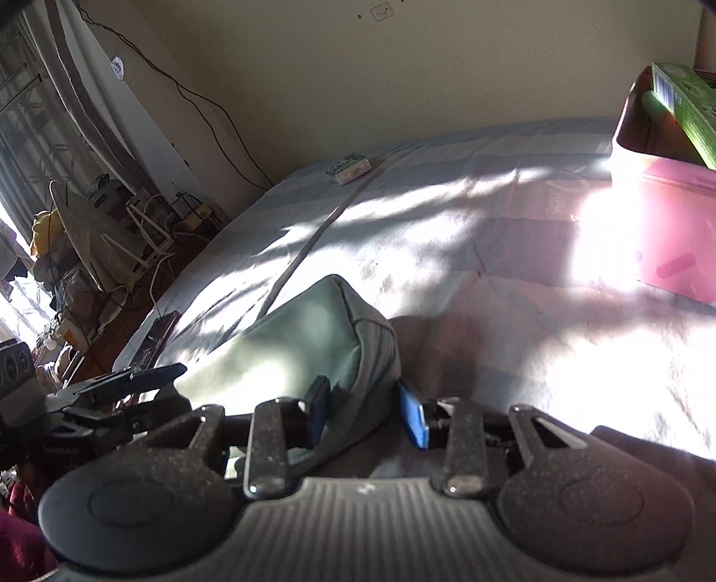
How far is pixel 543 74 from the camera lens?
0.946 feet

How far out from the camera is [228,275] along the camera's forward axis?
429mm

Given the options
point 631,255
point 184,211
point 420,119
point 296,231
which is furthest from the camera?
point 184,211

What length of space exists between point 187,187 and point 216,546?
95.0 centimetres

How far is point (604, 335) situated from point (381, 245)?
19.4cm

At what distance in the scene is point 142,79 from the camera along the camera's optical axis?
52.8 cm

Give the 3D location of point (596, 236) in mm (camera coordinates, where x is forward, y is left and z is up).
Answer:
(165, -140, 43)

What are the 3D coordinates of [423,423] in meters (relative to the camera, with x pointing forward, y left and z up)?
(0.093, -0.017, -0.034)

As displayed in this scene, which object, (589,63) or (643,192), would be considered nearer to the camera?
(643,192)

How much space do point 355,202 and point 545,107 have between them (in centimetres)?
27.9

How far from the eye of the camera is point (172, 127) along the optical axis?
2.058ft

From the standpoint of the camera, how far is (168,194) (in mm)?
910

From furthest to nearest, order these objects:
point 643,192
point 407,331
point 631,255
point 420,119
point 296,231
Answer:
point 420,119
point 296,231
point 407,331
point 631,255
point 643,192

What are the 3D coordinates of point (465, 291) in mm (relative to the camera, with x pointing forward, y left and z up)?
(193, -59, 9)

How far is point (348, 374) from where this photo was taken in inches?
4.94

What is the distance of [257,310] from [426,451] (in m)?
0.223

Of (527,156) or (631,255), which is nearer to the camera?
(631,255)

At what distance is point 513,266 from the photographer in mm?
187

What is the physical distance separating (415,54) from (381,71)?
68 mm

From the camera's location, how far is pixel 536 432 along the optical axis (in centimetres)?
6.9

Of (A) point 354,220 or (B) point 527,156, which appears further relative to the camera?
(A) point 354,220

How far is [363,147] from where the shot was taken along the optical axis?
56.2cm

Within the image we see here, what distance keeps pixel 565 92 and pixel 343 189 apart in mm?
326
